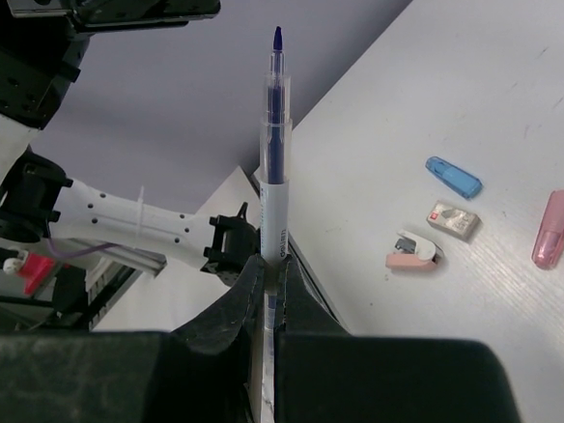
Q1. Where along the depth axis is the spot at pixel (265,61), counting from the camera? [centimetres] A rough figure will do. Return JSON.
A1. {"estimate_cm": 72}

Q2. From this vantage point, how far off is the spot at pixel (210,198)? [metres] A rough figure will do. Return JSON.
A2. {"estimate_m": 0.85}

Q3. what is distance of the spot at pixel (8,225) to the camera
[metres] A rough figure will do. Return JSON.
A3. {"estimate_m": 0.41}

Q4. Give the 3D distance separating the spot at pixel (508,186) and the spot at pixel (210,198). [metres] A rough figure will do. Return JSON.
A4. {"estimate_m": 0.59}

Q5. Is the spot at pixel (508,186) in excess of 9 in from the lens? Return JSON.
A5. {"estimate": true}

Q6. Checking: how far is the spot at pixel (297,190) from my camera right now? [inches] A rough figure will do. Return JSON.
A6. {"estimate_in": 27}

